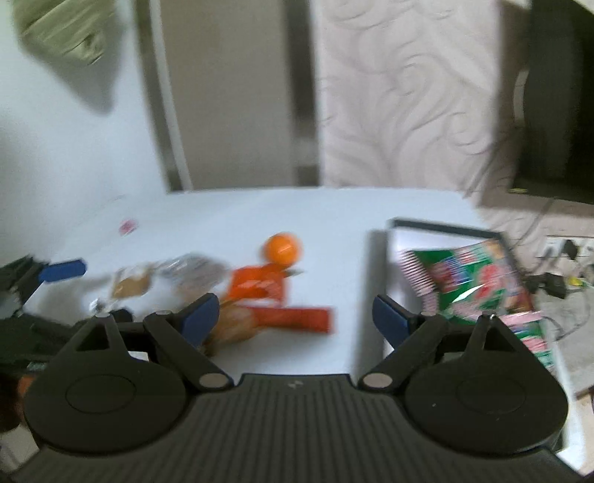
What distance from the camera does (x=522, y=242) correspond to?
646mm

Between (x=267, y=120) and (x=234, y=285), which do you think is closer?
(x=234, y=285)

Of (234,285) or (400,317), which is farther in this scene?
(234,285)

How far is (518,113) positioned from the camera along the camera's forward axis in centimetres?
40.3

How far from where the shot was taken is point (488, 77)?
1.411 ft

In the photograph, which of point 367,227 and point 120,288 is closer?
point 120,288

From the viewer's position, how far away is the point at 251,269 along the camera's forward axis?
323mm

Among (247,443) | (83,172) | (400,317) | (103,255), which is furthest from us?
(83,172)

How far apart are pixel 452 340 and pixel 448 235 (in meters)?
0.300

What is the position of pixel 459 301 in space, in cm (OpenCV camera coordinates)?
(14.9, 6.1, 21.5)

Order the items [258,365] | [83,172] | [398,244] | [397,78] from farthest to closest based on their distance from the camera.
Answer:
1. [83,172]
2. [397,78]
3. [398,244]
4. [258,365]

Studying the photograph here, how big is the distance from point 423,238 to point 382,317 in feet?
0.854

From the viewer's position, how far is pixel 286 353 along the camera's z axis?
0.255 m

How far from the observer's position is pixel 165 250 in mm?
403

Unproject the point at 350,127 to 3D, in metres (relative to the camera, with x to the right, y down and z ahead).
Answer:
(0.120, -0.231, 0.570)

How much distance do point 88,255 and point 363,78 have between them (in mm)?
639

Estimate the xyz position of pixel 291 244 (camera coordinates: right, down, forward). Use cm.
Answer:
(-0.4, 1.2, 33.7)

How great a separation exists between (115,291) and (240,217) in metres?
0.236

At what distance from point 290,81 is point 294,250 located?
0.343 meters

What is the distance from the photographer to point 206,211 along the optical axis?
49.1 centimetres

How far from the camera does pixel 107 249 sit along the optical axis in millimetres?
414

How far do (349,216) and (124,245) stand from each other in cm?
38.9

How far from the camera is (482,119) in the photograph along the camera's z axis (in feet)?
1.611
